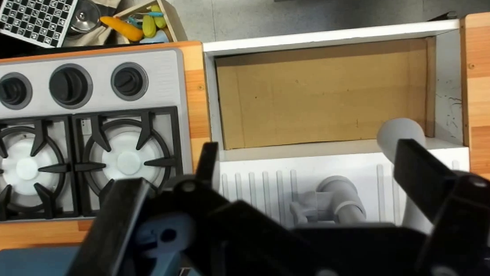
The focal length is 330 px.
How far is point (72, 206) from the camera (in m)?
0.433
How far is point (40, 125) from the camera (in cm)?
42.4
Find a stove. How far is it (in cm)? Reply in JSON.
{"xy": [81, 113], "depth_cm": 42.2}
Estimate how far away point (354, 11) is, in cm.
95.5
